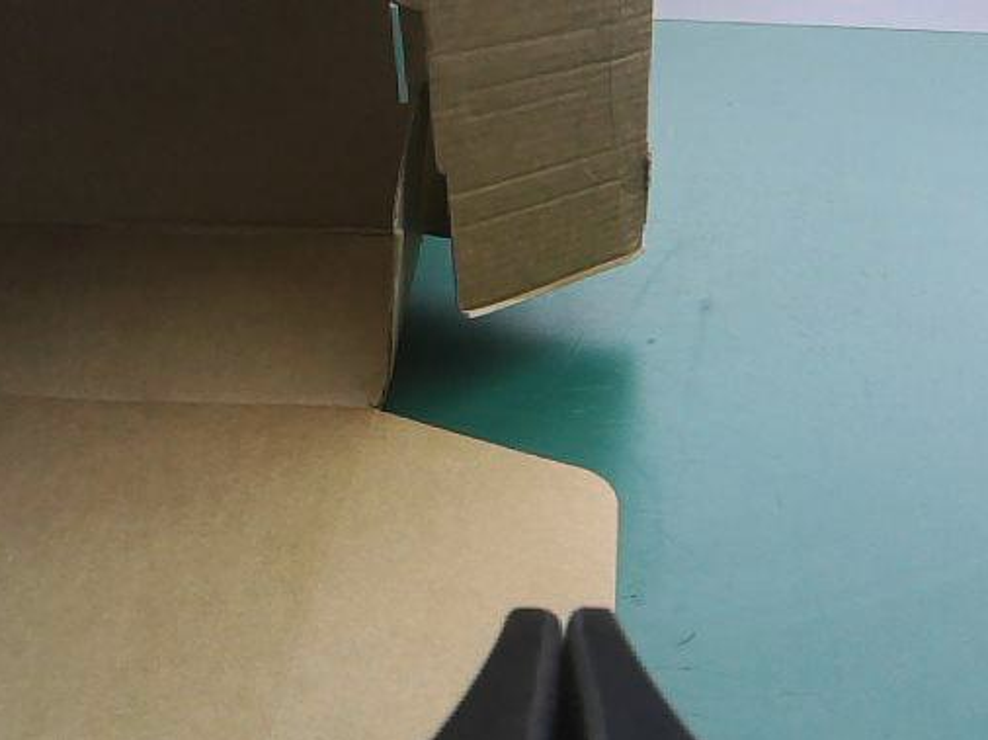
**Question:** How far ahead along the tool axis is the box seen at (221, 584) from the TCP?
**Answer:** about 179 millimetres

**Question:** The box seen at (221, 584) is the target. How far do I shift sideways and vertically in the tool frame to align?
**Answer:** left: 111 millimetres and down: 91 millimetres

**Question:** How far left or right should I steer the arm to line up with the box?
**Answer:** left: 111 millimetres

